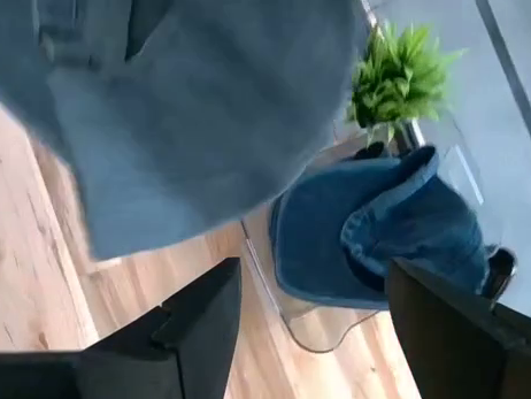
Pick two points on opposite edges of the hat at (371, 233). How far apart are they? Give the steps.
Actual span ~ 20.3 cm
Edge pixels: (274, 250), (474, 216)
Span in the image = sqrt((474 - 274)**2 + (250 - 216)**2) = 203 px
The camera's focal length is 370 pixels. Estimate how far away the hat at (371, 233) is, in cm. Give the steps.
Depth = focal length * actual span / span in the image = 370 * 20.3 / 203 = 37.0 cm
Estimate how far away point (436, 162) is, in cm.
37.2
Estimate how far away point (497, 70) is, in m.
1.70
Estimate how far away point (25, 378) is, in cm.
3.4
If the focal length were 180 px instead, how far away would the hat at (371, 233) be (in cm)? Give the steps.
Depth = focal length * actual span / span in the image = 180 * 20.3 / 203 = 18.0 cm
